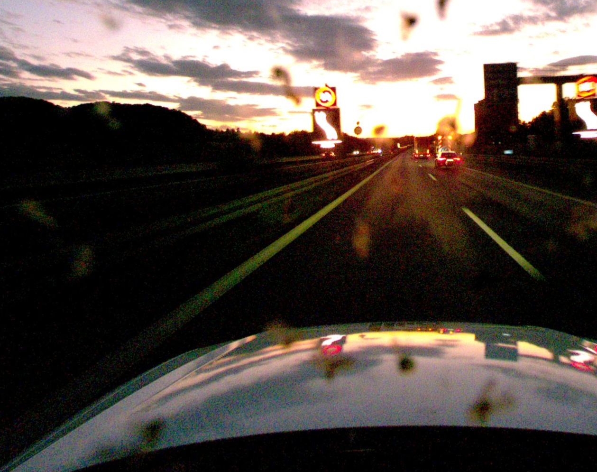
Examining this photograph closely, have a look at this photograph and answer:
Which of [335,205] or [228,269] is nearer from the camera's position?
[228,269]

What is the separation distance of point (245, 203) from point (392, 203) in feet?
18.6

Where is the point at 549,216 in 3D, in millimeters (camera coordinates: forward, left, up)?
(9580, -5580, 327)

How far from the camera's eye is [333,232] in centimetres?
901

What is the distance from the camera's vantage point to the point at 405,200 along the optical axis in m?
14.0

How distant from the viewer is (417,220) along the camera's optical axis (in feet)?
32.7

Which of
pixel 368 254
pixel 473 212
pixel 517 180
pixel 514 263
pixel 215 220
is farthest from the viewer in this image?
pixel 517 180

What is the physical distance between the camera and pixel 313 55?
26571mm

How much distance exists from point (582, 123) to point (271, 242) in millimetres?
23992

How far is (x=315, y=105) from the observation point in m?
27.6

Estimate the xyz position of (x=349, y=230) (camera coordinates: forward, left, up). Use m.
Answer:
(9.10, -0.99, 0.08)

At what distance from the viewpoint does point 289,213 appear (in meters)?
11.0

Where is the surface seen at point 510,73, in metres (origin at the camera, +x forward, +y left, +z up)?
(34.61, -17.53, 13.16)

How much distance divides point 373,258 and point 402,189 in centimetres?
1176

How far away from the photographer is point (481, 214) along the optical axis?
10.4m

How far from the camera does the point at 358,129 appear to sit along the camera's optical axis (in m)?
38.3

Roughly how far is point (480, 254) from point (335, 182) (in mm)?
13789

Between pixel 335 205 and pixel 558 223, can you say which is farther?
pixel 335 205

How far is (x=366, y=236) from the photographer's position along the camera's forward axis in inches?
328

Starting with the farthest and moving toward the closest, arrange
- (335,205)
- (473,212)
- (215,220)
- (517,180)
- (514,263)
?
(517,180), (335,205), (473,212), (215,220), (514,263)

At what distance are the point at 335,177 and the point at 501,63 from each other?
2473 cm

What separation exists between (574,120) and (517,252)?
22969mm

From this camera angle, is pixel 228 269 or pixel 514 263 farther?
pixel 228 269
